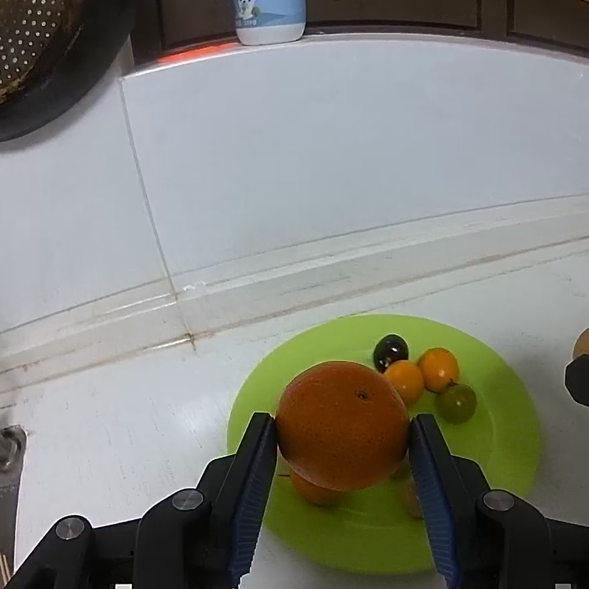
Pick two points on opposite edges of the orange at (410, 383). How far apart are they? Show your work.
True size: about 3.1 cm
Edges: (394, 362), (420, 396)
Size in the image = sqrt((420 - 394)^2 + (396 - 362)^2) = 43 px
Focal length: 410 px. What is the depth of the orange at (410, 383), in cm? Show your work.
Depth = focal length * true size / size in the image = 410 * 3.1 / 43 = 29.6 cm
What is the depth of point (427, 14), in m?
0.330
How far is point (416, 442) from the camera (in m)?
0.104
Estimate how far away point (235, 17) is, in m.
0.277
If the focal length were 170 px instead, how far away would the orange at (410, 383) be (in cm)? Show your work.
Depth = focal length * true size / size in the image = 170 * 3.1 / 43 = 12.3 cm
